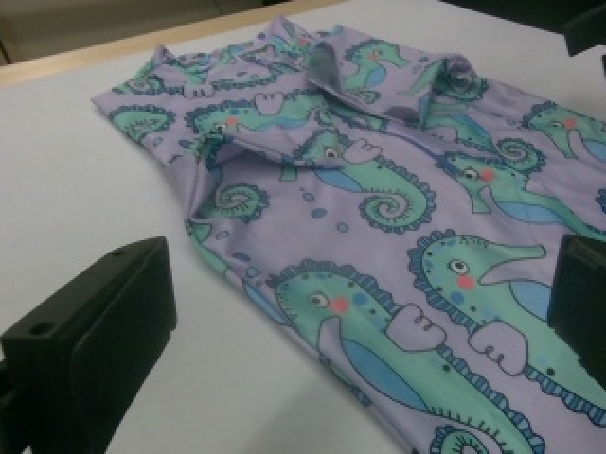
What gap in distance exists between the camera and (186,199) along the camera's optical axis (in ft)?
0.663

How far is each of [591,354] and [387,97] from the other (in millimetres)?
260

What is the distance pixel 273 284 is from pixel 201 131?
13.5cm

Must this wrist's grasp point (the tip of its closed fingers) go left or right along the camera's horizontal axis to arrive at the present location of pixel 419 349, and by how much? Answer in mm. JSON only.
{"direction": "right", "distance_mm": 32}

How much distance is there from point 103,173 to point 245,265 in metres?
0.120

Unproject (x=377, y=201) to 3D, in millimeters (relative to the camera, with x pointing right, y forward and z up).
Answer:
(42, 229, 14)

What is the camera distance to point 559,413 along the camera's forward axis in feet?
0.470

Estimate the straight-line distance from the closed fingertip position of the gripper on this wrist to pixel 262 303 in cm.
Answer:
7.3

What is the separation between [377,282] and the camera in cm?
18.7

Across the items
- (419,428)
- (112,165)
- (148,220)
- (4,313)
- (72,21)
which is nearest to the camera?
(419,428)

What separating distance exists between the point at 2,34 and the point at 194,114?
4.206 ft

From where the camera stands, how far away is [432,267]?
0.637ft

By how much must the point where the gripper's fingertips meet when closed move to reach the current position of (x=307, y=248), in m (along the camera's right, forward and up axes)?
(-0.012, 0.089, -0.003)

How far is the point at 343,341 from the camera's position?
16.0 centimetres

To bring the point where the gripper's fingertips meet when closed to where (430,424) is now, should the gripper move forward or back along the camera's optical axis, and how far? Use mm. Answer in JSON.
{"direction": "forward", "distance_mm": 24}

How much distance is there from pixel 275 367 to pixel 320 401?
0.022 metres

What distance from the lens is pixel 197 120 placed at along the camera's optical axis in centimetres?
27.9

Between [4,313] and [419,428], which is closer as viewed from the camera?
[419,428]

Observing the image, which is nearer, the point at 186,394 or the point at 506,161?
the point at 186,394

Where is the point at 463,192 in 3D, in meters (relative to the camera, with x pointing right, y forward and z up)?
(0.088, 0.221, 0.019)

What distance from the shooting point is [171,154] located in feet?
0.777

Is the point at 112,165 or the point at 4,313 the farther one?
the point at 112,165

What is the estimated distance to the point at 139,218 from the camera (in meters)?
0.218

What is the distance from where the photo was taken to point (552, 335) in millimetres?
163

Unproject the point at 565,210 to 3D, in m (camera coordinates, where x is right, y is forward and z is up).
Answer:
(0.140, 0.213, 0.009)

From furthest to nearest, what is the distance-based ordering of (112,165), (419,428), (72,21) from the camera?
1. (72,21)
2. (112,165)
3. (419,428)

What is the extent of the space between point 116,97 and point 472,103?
26.6 cm
